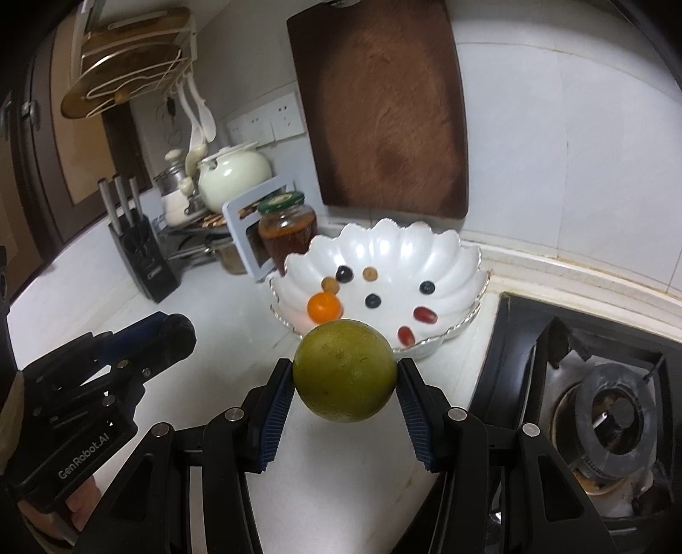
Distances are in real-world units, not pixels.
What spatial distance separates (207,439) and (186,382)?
0.328 metres

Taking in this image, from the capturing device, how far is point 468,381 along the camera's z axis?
0.814 feet

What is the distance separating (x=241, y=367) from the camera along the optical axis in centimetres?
32.6

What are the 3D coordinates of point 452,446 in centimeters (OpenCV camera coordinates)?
(3.3, 4.7, 6.6)

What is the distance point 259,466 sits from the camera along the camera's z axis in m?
0.064

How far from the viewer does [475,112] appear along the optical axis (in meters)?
0.259

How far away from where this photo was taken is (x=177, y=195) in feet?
1.612

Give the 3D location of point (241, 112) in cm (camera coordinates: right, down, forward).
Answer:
(-24.1, -41.9, 46.9)

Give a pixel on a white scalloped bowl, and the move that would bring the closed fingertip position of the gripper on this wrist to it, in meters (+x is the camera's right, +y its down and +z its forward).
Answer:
(447,255), offset (0.154, -0.093, 0.243)

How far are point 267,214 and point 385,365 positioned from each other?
355 millimetres

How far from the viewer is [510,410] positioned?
8.03 inches

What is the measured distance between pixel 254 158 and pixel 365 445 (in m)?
0.503

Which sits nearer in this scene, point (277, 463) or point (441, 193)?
point (277, 463)

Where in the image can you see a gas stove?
(596, 405)

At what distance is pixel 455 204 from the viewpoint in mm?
333

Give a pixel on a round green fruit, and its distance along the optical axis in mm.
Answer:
(345, 369), 98 mm

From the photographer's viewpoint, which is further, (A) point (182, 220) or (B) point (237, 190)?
(A) point (182, 220)

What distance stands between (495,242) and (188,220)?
0.628 meters

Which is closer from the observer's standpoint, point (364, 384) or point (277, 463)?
point (364, 384)

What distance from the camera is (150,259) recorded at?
1.616ft
